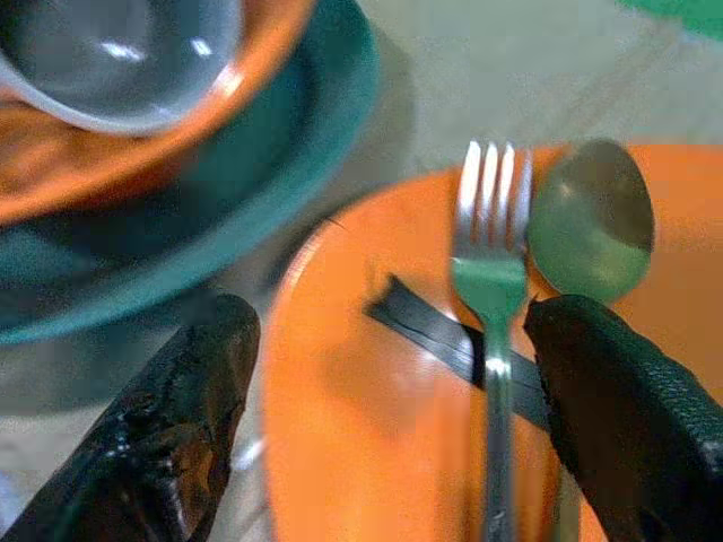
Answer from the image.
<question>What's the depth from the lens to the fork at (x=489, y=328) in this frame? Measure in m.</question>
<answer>Approx. 0.14 m.</answer>
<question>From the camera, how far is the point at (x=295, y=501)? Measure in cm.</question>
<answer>Approx. 12 cm.</answer>
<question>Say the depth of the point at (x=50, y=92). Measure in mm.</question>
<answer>Approx. 131 mm.</answer>
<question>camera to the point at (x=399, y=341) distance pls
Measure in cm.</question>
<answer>Approx. 14 cm.</answer>
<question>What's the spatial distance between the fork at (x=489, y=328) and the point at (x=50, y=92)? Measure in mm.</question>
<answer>Approx. 147 mm.</answer>
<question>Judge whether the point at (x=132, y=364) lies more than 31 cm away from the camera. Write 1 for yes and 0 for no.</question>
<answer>0</answer>
